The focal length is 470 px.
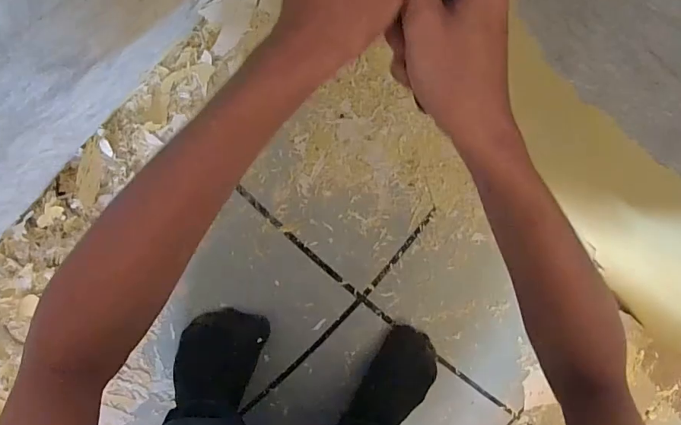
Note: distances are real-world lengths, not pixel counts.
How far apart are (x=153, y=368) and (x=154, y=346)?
0.109 ft

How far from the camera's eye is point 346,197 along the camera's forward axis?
55.7cm

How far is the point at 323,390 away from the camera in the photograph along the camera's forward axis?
23.29 inches

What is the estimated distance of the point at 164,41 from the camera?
0.428 meters

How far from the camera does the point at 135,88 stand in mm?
481

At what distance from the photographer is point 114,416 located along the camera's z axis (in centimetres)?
56.0

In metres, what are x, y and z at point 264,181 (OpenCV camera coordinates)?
(-0.088, -0.035, 0.535)

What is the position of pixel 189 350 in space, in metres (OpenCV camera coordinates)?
(-0.183, 0.177, 0.544)

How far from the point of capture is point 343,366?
591 mm

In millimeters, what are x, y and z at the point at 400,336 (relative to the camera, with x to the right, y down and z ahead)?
(79, 164, 601)

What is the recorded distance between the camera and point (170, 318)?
0.551 m

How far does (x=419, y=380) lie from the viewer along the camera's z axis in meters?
0.606

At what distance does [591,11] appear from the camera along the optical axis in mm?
253
